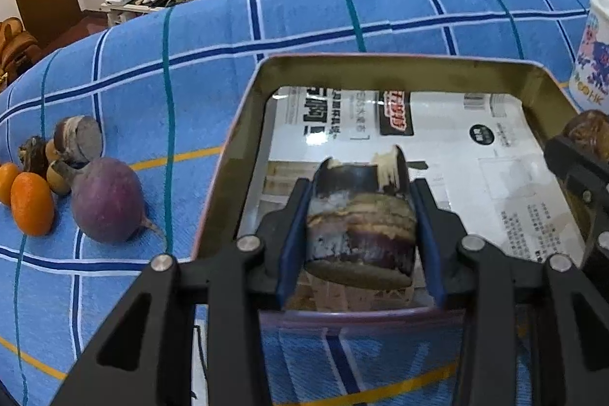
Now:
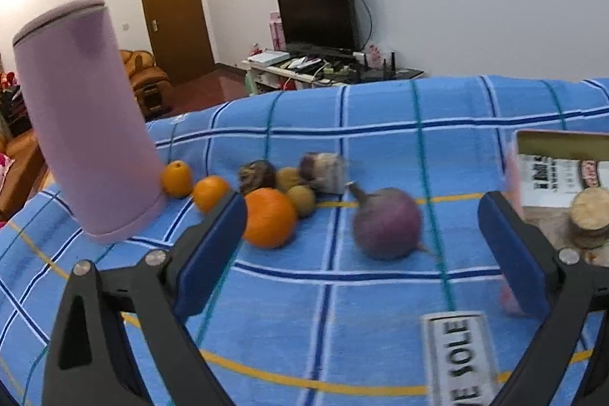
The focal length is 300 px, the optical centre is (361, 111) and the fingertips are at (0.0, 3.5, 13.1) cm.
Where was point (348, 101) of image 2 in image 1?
[104, 47]
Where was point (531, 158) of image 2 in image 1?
[303, 91]
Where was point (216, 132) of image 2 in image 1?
[10, 112]
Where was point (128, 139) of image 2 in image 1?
out of view
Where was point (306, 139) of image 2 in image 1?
[69, 102]
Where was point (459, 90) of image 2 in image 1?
[218, 10]
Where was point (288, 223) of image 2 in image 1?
[45, 207]
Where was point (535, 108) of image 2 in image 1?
[318, 23]
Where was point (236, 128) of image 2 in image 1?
[21, 103]
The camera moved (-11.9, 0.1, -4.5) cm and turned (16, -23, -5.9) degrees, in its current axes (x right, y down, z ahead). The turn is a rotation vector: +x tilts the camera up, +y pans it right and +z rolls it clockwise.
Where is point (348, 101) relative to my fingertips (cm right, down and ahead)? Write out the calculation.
In image 1: (104, 47)
Lens distortion: too large to triangulate
Depth ≈ 31.9 cm
Right of the camera = (x − centre x) × depth / focal length = (348 − 361) × 31.9 / 300 = -1.4 cm
Down from the camera = (y − centre y) × depth / focal length = (101 − 111) × 31.9 / 300 = -1.1 cm
From the fingertips = (right, down, depth) − fingertips = (-1.4, -1.1, 31.9) − (0.0, 3.5, 13.1) = (-1.4, -4.6, 18.8) cm
Would closing now pinch that exact spot? no
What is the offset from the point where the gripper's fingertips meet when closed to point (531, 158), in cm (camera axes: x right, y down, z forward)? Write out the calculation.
In image 1: (303, 91)
Lens distortion: too large to triangulate
Depth ≈ 24.7 cm
Right of the camera ≈ 16.1 cm
Down from the camera ≈ 4.4 cm
From the fingertips = (right, down, depth) − fingertips = (16.1, 4.4, 24.7) − (0.0, 3.5, 13.1) = (16.1, 0.9, 11.6) cm
Would closing now pinch that exact spot? no
